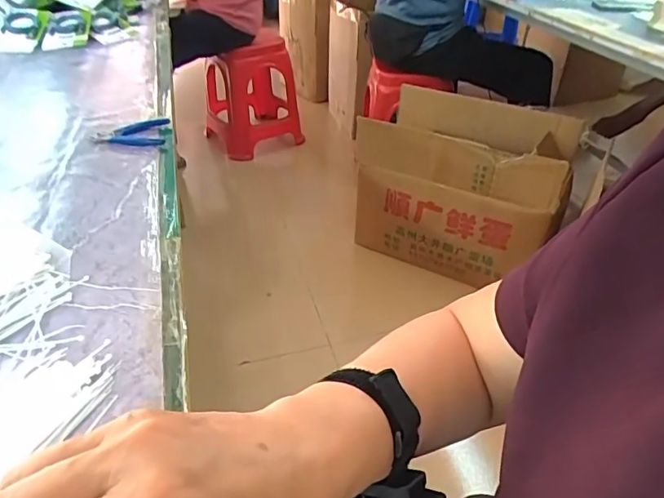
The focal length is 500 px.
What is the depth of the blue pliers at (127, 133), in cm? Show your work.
Edge pixels: (93, 139), (165, 139)
Real size parallel to the image plane ≈ 11.1 cm
Size in pixels = 165 − 93 = 72 px
Depth = focal length × real size ÷ size in pixels = 500 × 11.1 ÷ 72 = 77.1 cm
